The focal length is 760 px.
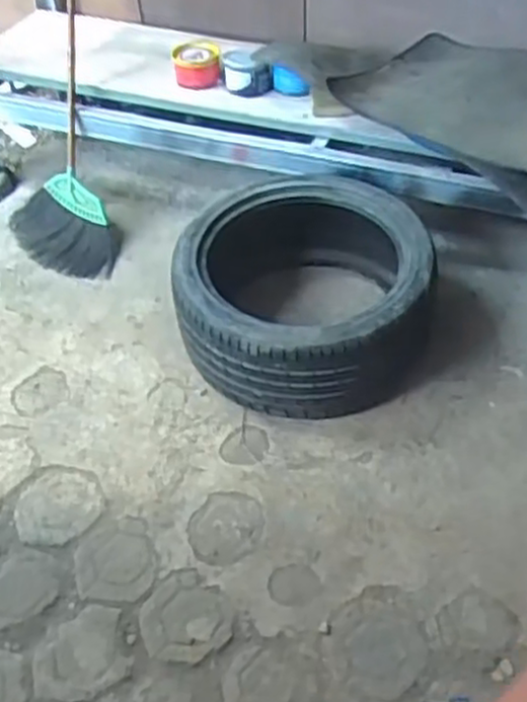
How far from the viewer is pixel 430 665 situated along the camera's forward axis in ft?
4.54

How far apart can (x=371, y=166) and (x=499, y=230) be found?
1.342 ft

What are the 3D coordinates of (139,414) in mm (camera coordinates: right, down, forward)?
(-292, 153, 1824)

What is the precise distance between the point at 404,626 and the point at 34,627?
718 mm

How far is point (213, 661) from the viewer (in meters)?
1.41

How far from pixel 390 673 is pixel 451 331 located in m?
0.78

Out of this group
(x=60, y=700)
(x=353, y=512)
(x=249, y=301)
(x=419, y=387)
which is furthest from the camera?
(x=249, y=301)

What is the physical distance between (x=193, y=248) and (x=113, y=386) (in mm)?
386

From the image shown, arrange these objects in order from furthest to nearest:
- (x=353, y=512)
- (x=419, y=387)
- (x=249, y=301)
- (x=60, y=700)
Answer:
(x=249, y=301), (x=419, y=387), (x=353, y=512), (x=60, y=700)

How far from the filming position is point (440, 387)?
1.80m

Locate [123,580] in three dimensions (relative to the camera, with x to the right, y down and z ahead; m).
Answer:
(-0.278, 0.459, 1.517)

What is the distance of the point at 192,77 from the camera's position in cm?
211.0

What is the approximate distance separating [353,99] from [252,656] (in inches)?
51.72

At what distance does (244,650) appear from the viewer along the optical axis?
4.662 ft

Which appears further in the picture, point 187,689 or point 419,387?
point 419,387

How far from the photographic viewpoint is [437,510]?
1609 millimetres

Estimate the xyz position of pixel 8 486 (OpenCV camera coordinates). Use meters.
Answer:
(-0.562, 0.302, 1.713)

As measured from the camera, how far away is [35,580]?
1549mm

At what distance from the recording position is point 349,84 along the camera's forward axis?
6.205ft

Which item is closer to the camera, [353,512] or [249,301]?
[353,512]

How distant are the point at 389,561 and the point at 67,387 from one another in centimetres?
87.8

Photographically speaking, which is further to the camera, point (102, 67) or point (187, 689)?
point (102, 67)

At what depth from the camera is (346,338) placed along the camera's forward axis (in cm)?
161.4
